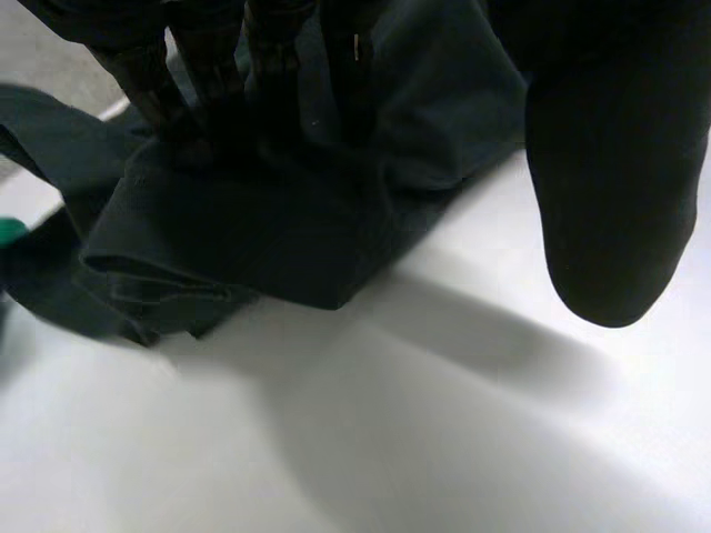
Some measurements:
<question>Compare the depth of the point at (129, 335) and the point at (88, 104). Which is farther?</question>
<answer>point at (88, 104)</answer>
<question>please estimate depth for the point at (404, 252)
Answer in cm. Roughly is fine.</question>
<answer>21</answer>
<question>Compute the depth of the point at (109, 96) in camera coordinates. Answer in cm. Roughly is fine.</question>
<answer>56</answer>
<question>How much farther from the camera is the point at (111, 100) than the point at (397, 262) in cm? Roughly is fine.</question>
<answer>36</answer>
<question>Please determine how far apart the point at (397, 262) and the point at (88, 104) are. Answer in cm. Roughly is fine.</question>
<answer>55</answer>
<question>Kindly provide the distance between the point at (129, 335) and the point at (109, 96). Answer in cm. Roughly is fine.</question>
<answer>48</answer>
